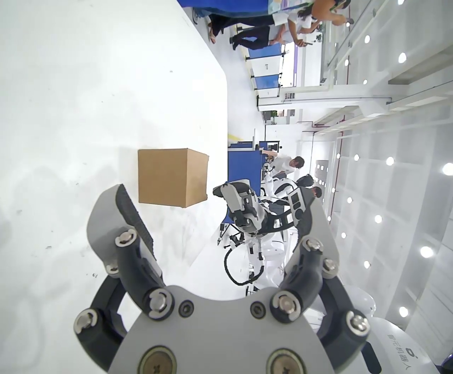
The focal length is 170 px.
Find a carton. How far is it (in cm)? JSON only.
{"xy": [171, 177], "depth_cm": 23.7}
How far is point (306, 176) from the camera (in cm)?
253.4
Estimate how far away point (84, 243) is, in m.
0.178
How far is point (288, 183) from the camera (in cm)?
248.9
